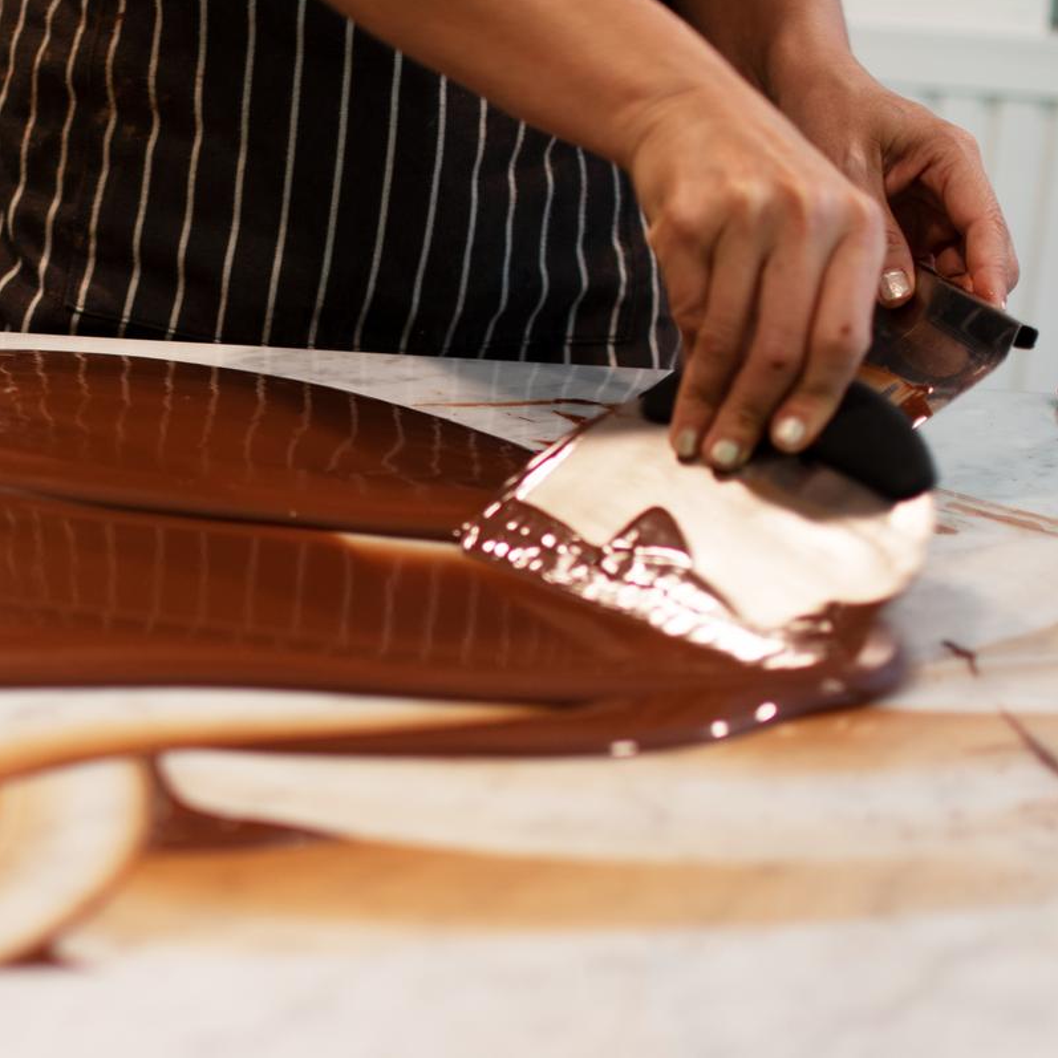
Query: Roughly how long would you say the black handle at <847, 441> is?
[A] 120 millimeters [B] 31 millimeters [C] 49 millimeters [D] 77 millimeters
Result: A
